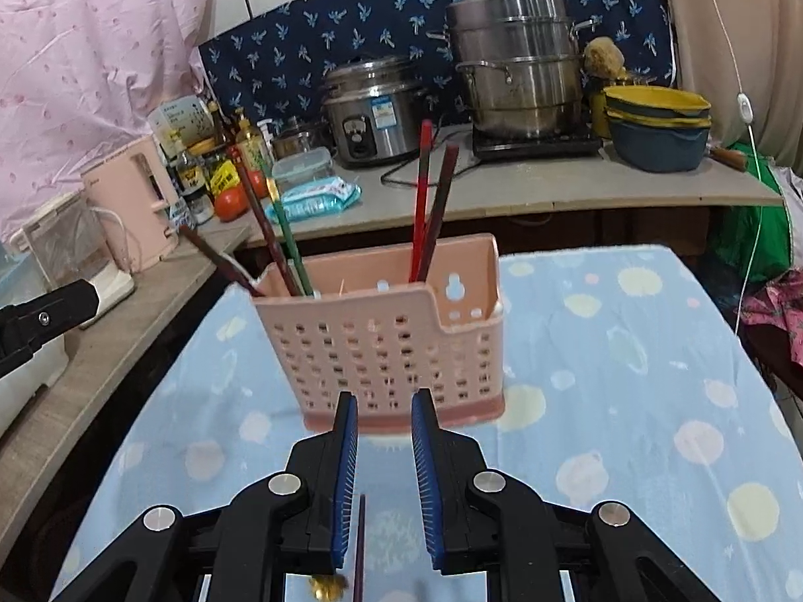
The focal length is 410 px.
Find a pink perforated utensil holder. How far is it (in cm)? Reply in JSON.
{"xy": [381, 338], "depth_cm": 29.7}
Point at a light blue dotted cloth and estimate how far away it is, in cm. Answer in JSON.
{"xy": [635, 397], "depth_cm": 30.8}
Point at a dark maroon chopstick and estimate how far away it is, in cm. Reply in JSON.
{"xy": [359, 553], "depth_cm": 25.9}
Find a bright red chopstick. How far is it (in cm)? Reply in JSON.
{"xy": [418, 251], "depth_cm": 31.0}
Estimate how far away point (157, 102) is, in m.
1.005
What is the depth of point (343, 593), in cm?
23.5
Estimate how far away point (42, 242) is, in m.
0.559
